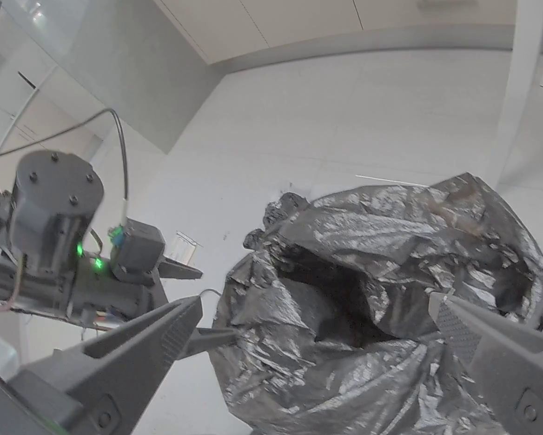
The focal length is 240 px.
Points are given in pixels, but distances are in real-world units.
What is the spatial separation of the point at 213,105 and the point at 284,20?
1.718ft

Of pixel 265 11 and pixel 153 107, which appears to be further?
pixel 153 107

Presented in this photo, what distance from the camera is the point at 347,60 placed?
681 millimetres

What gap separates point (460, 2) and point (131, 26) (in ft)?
3.711

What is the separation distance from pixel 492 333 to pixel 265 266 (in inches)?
7.64

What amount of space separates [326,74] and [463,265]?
0.774 m

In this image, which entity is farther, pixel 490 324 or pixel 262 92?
pixel 262 92

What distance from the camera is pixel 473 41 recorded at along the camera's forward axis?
1.355 ft

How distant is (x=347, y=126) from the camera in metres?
0.575

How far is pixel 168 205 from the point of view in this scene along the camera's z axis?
86.7cm

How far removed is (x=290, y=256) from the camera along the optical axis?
0.777 feet

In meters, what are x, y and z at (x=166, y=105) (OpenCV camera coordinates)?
(-0.480, -0.473, 0.963)

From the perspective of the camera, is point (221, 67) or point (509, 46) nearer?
point (509, 46)

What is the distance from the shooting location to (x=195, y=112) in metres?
1.080

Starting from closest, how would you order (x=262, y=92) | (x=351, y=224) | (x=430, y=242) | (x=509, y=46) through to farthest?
1. (x=430, y=242)
2. (x=351, y=224)
3. (x=509, y=46)
4. (x=262, y=92)

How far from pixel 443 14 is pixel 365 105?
32.9 cm

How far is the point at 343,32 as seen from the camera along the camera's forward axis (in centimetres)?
57.7

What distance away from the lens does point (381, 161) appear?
0.485 meters

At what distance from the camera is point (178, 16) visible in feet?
2.548

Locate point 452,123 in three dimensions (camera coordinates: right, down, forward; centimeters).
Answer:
(40.0, -19.9, 41.3)

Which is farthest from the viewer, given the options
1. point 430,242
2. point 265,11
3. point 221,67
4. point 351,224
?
point 221,67

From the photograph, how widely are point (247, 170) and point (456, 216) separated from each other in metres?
0.617

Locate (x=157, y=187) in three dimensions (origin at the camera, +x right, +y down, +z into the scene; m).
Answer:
(-0.480, -0.112, 0.975)
